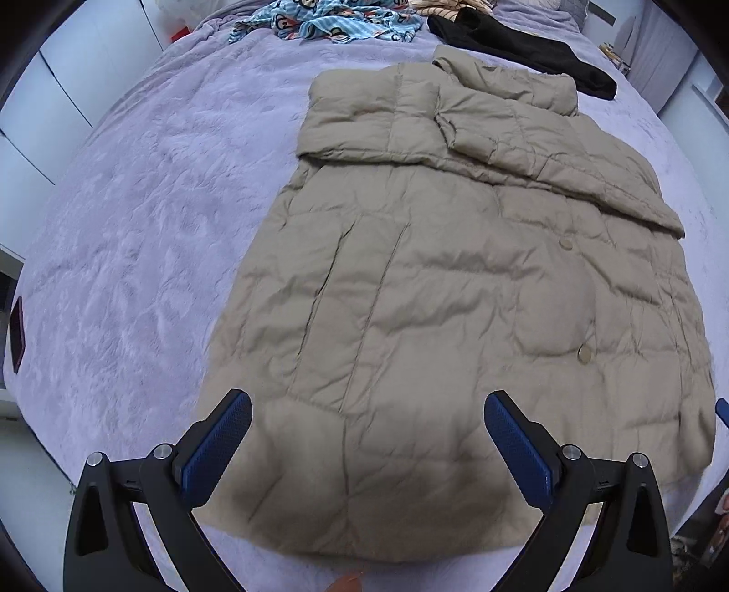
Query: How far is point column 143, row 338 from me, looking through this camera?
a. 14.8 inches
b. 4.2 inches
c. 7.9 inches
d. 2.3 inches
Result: c
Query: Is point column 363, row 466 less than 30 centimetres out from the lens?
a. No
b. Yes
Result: b
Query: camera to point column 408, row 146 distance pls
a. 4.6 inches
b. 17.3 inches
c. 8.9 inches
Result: c
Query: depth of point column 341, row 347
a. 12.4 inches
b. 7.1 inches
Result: b
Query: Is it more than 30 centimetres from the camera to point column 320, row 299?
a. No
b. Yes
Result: a
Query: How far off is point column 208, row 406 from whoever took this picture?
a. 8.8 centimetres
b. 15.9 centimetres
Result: b
